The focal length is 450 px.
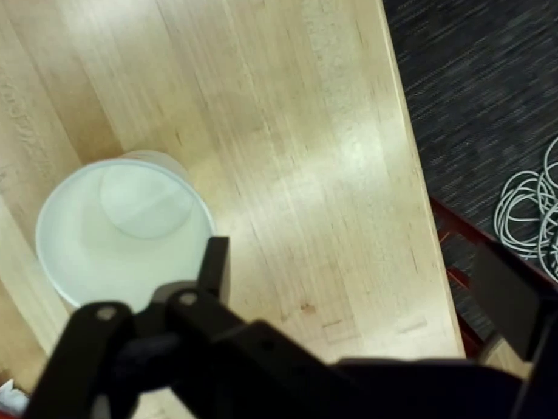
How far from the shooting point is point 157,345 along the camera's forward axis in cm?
10.9

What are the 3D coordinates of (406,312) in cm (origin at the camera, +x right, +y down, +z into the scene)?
(9.8, 7.9, 34.3)

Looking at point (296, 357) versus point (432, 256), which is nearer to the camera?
point (296, 357)

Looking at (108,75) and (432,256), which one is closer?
(108,75)

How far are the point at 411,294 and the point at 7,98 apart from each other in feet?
0.979

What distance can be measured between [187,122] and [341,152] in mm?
101

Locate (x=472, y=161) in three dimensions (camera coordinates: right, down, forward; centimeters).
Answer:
(63.4, -15.7, 146.9)

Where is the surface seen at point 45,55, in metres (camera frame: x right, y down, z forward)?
(-0.131, -0.087, 0.248)

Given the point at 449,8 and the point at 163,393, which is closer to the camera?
the point at 163,393

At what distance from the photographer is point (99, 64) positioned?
254mm

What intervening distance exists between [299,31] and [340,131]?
67mm

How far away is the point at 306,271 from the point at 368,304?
57 millimetres

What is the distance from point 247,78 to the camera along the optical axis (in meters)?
0.270

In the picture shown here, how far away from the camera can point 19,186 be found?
0.876 ft

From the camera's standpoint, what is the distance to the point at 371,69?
28.2 cm

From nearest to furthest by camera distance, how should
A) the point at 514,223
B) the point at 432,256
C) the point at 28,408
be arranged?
the point at 28,408
the point at 432,256
the point at 514,223

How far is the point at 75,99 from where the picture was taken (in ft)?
0.846

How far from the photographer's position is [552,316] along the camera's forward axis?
11.4 centimetres

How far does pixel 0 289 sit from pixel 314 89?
0.780 feet

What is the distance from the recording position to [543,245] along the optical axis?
1614 millimetres

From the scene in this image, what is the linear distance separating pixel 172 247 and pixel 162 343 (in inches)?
6.34

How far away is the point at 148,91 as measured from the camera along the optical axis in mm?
263

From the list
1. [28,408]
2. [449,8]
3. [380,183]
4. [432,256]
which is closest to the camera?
[28,408]
